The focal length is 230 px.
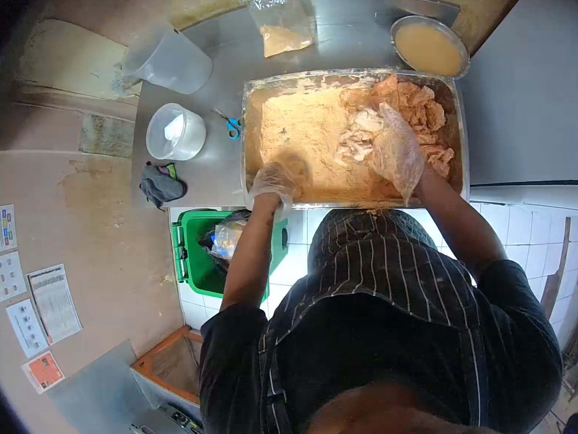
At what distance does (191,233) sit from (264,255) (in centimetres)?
75.9

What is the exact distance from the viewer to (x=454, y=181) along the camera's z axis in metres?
0.426

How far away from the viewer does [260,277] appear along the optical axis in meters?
0.414

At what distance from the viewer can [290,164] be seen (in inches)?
21.88

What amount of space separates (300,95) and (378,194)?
0.337 meters

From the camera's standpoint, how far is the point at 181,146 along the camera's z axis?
589 mm

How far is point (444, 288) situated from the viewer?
0.654 feet

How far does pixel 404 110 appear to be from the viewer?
0.462 meters

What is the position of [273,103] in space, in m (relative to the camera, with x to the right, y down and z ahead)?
(-0.049, -0.314, 0.580)

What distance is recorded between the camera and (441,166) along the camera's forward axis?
1.457 feet

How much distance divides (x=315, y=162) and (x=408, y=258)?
0.372m

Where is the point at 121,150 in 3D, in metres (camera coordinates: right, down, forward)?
(-1.134, -0.439, 1.171)

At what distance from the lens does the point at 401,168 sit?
348 mm

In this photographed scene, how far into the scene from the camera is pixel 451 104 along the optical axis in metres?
0.398

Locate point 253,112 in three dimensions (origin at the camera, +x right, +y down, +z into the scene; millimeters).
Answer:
(-95, -271, 546)
